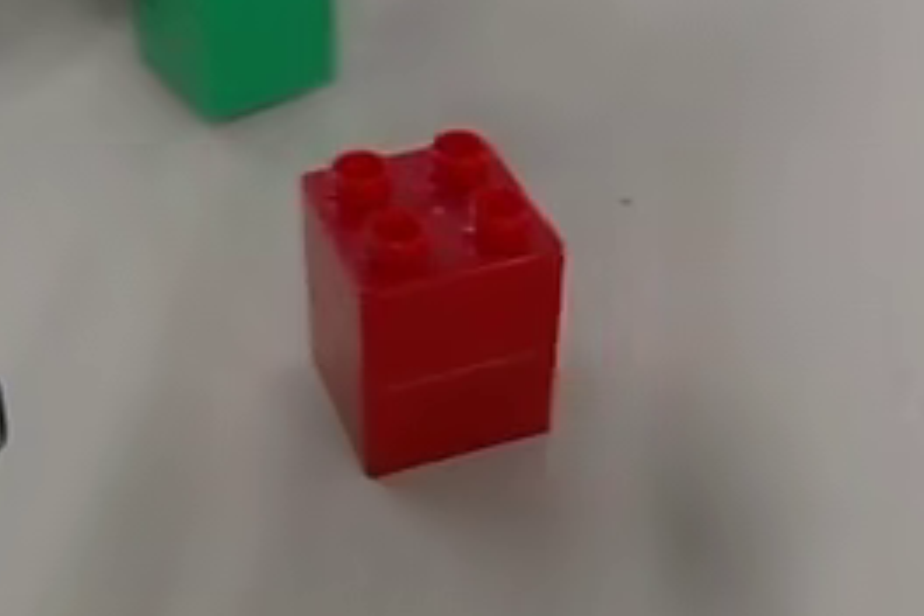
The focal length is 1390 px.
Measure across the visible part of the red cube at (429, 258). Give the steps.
Real size ~ 4.7 cm
Endpoints: (408, 153), (469, 451)
Size in the image = sqrt((469 - 408)**2 + (451 - 153)**2) = 304 px
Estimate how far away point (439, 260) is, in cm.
19.7
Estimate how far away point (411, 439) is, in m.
0.211
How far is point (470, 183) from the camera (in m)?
0.209
